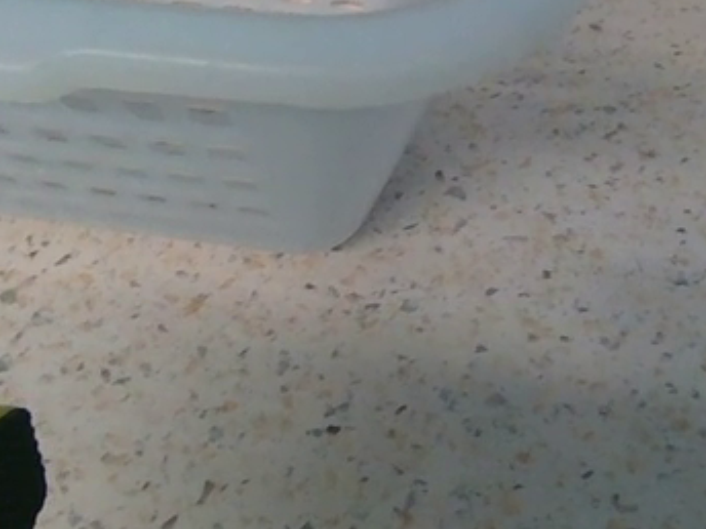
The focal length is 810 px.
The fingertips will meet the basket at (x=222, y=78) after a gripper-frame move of 2.4 centimeters to the left, 3.8 centimeters up and 1.8 centimeters forward.
